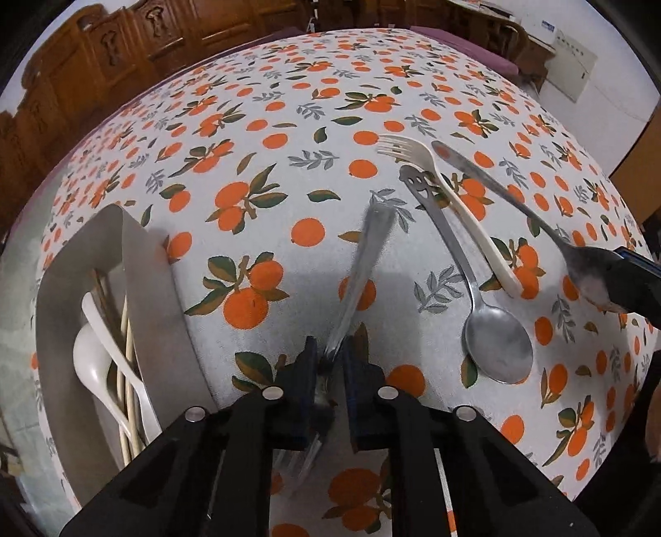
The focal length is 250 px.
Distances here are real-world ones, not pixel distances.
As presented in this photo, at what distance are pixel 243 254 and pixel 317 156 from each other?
0.316 ft

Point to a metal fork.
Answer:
[363,268]

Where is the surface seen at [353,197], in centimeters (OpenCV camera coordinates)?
(1.6, -5.6, 16.4)

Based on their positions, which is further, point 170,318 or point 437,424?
point 170,318

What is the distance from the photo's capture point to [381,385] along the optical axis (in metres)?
0.087

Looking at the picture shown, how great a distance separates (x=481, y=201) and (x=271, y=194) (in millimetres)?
156

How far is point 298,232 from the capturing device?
15.6 centimetres

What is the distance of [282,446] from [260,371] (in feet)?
0.215

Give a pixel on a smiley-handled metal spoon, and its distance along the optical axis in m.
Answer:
(475,289), 0.136 m

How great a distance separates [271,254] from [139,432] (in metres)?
0.149

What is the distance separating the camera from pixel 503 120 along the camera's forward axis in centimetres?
20.7

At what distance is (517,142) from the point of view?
19.1 cm

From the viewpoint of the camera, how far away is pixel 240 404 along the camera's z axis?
0.073 meters

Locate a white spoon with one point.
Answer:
[89,351]

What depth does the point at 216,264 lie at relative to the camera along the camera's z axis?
0.496ft

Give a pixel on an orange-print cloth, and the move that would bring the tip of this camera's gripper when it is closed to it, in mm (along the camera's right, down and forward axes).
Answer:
[289, 124], offset (-37, -179, 70)

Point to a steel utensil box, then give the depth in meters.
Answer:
(152, 296), 0.112 meters

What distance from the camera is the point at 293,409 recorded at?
0.076 meters

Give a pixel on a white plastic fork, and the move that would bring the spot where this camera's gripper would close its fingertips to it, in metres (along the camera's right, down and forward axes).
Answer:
(454, 198), offset (0.083, -0.089, 0.017)

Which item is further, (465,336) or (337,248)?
(337,248)

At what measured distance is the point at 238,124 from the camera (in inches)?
8.21

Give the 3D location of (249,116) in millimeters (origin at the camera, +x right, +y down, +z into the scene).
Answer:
(-83, -170, 213)

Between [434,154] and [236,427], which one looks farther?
[434,154]
